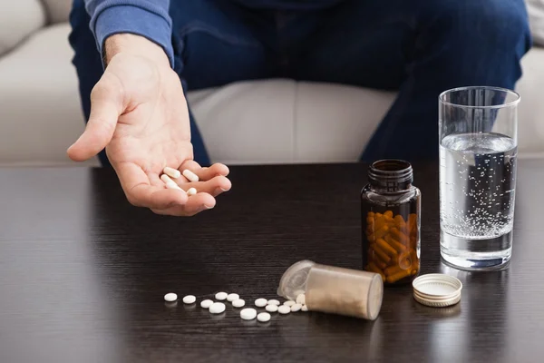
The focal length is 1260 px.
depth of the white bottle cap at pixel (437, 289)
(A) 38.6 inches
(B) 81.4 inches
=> (A)
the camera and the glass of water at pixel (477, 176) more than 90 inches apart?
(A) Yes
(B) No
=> (B)
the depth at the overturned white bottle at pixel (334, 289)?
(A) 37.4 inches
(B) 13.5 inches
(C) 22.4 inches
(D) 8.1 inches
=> (A)
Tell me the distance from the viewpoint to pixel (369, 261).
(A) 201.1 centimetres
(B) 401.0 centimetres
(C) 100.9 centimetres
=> (C)
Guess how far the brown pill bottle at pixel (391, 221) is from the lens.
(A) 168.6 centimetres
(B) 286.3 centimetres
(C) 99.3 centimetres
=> (C)
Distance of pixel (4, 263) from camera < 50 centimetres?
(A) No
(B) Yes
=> (A)
